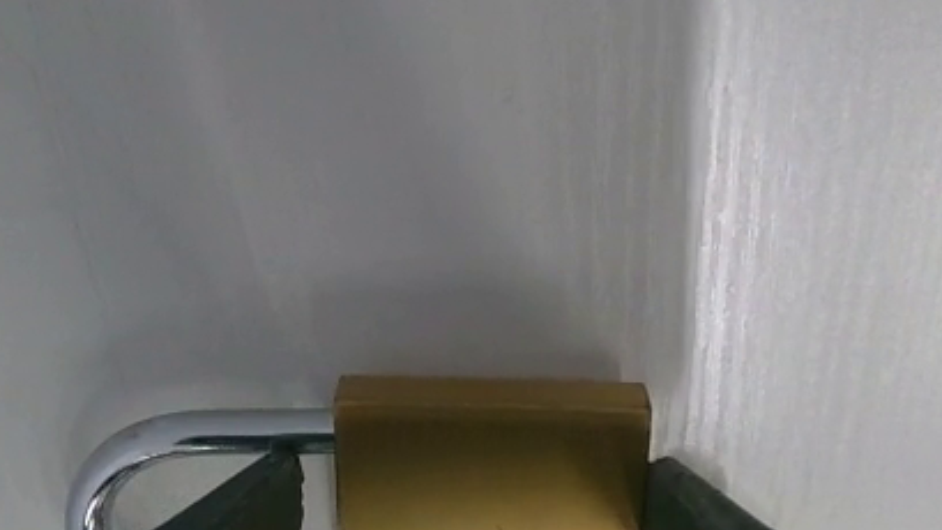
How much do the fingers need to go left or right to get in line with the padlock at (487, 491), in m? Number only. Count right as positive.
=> 0.003
